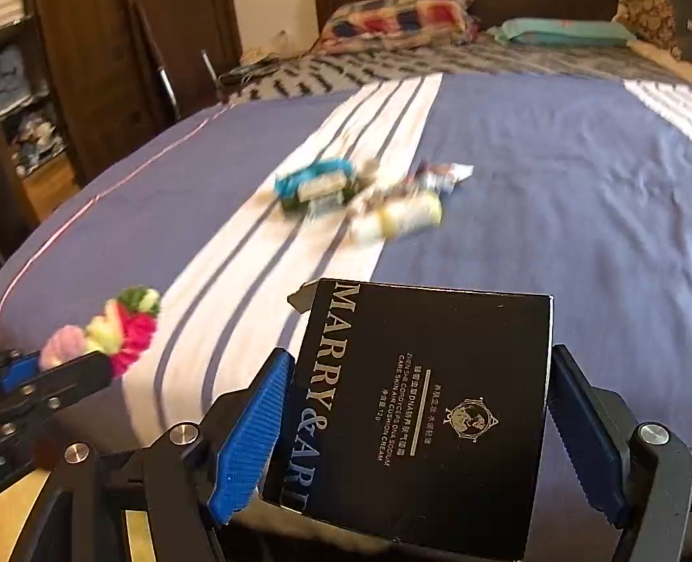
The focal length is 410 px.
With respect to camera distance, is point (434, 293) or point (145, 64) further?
point (145, 64)

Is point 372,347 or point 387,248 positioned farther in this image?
point 387,248

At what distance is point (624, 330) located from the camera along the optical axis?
0.698 feet

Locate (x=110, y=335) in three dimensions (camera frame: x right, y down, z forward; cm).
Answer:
(-11.5, 2.7, 17.1)

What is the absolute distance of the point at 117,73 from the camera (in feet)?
4.41

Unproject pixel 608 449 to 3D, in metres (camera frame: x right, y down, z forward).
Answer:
(0.049, 0.035, 0.062)

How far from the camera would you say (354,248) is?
1.159 ft

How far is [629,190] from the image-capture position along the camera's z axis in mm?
351

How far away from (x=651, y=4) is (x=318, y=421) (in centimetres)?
182.1

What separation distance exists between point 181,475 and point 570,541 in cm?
24.0

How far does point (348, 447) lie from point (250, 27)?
242.3 cm

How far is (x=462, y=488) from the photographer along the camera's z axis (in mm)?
83

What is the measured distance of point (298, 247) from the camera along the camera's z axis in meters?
0.38

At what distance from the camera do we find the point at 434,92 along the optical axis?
2.445ft

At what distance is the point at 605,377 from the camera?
198 mm

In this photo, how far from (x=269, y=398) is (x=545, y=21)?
169.1 cm

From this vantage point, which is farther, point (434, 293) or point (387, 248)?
point (387, 248)

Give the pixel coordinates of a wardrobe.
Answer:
(88, 18)
